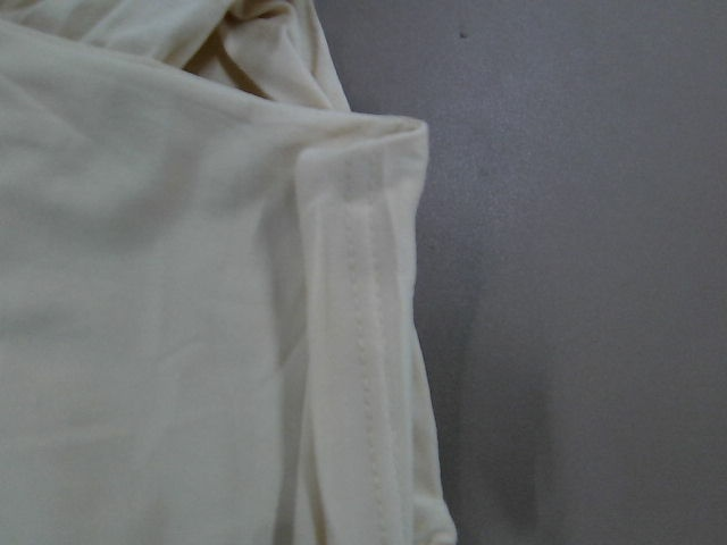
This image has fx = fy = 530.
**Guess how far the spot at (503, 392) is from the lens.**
About 16.3 centimeters

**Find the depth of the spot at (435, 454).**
About 15.5 centimeters

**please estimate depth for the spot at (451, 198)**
About 17.1 centimeters

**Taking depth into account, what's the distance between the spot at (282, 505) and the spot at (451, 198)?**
About 10.6 centimeters

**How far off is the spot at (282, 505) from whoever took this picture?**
About 14.6 centimeters

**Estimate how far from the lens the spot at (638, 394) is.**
About 17.0 centimeters

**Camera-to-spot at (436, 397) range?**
About 15.9 centimeters

